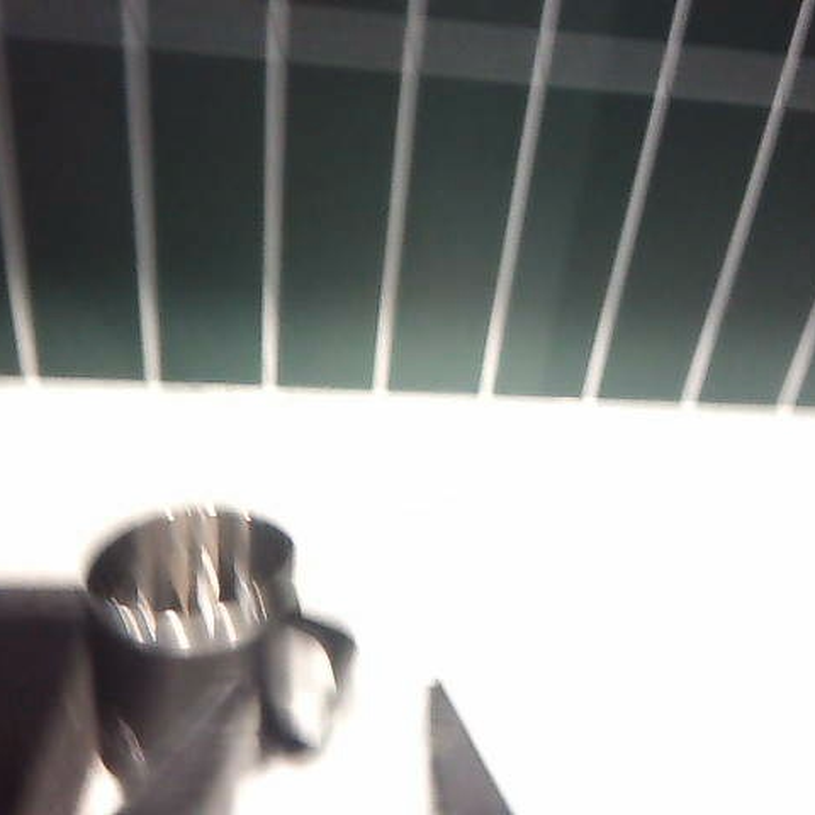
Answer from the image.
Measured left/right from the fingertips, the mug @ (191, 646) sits 7 centimeters left.
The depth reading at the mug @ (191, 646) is 28 centimeters.
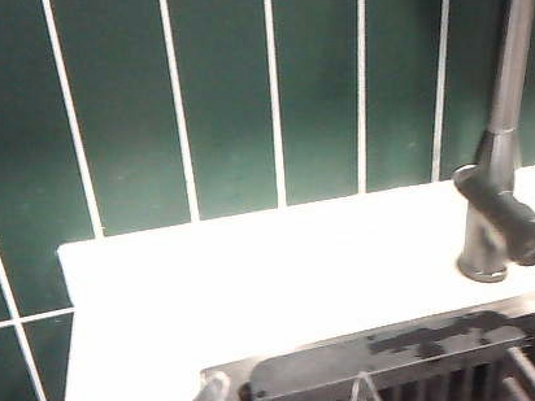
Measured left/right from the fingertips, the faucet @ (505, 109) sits 13 centimeters right.
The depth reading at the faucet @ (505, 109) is 46 centimeters.
